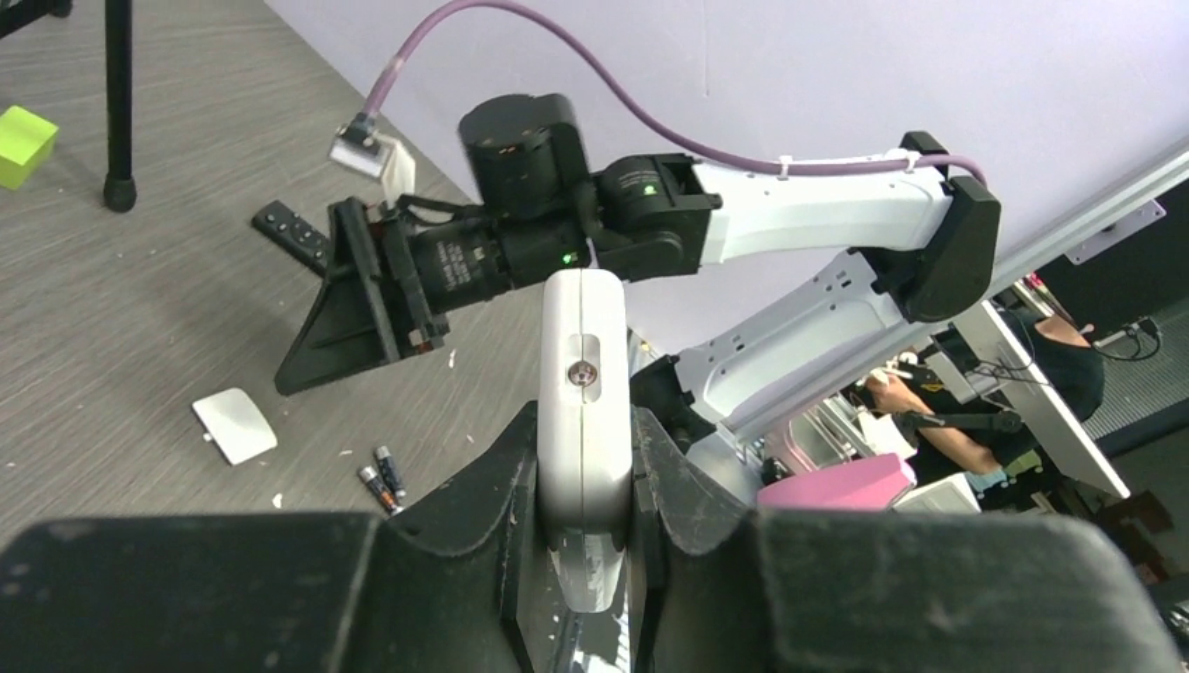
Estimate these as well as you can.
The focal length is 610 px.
Q: Report the depth value at the small white plastic cover at (229, 414).
[A] 0.400 metres [B] 0.617 metres
A: A
Q: Okay, and how long is the small white plastic cover at (229, 414)?
[A] 0.015 metres [B] 0.027 metres [C] 0.051 metres [D] 0.008 metres
A: C
Q: What's the distance to the black remote from the camera position?
[A] 1.179 metres [B] 0.783 metres [C] 0.520 metres
A: C
